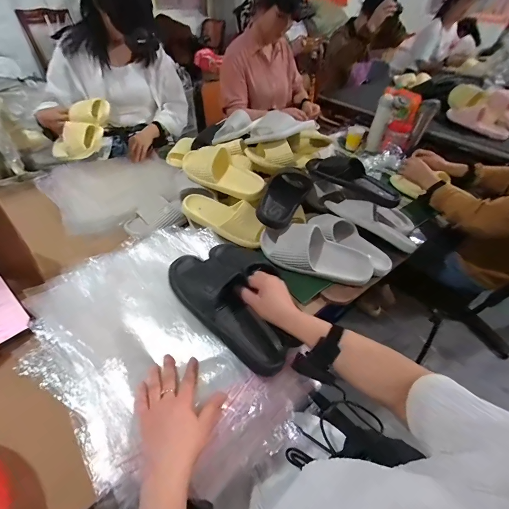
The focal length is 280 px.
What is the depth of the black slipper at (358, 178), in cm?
77.4
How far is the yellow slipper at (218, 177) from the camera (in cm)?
74.9
